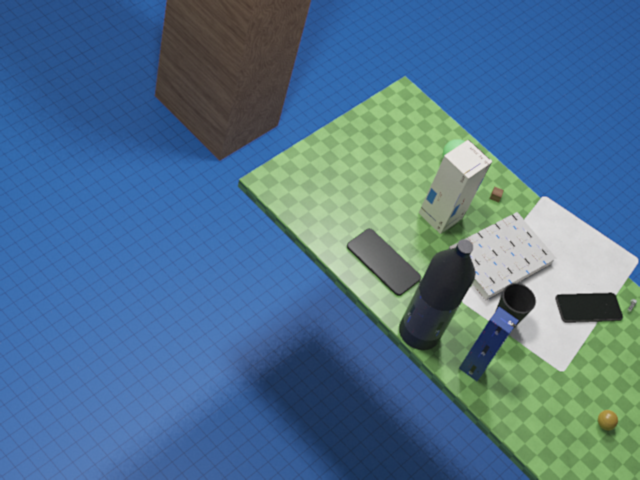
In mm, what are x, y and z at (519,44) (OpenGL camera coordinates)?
(715, 701, -4153)

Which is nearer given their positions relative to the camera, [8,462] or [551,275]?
[551,275]

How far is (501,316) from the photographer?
215.4 centimetres

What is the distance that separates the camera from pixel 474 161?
2349 millimetres

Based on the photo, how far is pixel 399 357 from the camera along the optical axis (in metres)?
3.320

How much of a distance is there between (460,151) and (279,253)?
1177mm

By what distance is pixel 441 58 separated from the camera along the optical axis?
403.4 centimetres

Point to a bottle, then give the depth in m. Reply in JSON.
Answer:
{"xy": [438, 296], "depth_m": 2.152}

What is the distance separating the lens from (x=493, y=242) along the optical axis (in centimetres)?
247.0

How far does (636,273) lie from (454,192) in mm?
1494

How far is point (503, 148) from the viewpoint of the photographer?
385.4cm

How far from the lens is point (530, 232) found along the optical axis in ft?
8.222

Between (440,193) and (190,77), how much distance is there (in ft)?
4.213

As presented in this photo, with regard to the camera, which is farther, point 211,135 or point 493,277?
point 211,135

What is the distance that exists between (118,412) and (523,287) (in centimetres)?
123.8

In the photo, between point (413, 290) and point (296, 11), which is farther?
point (296, 11)

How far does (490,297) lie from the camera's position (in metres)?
2.416

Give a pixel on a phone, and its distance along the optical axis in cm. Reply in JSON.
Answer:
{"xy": [588, 307], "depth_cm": 244.3}

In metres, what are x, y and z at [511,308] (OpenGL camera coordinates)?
(0.379, -0.136, -2.294)
